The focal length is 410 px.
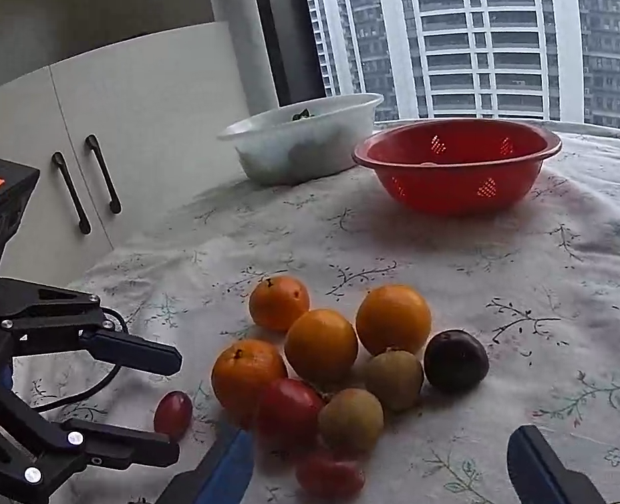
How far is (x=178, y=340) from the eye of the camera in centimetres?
27.6

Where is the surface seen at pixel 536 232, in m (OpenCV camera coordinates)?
(0.169, -0.020, 0.278)

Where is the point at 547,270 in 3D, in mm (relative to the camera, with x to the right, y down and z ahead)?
(155, 8, 237)

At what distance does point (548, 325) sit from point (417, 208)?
17.6 cm

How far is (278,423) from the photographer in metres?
0.163

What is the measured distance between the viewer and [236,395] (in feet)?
0.610

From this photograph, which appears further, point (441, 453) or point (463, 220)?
point (463, 220)

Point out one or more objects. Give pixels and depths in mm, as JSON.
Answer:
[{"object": "white bowl", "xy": [304, 138], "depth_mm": 479}]

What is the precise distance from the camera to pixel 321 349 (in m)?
0.192

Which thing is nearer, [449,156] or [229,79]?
[449,156]

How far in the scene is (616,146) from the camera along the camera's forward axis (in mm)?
459

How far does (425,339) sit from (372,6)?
3.280 feet

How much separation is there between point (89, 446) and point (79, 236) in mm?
494

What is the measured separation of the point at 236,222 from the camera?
0.452 m

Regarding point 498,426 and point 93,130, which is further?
point 93,130

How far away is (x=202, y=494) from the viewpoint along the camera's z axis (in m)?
0.077

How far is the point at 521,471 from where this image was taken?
0.272 feet

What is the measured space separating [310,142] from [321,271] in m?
0.231
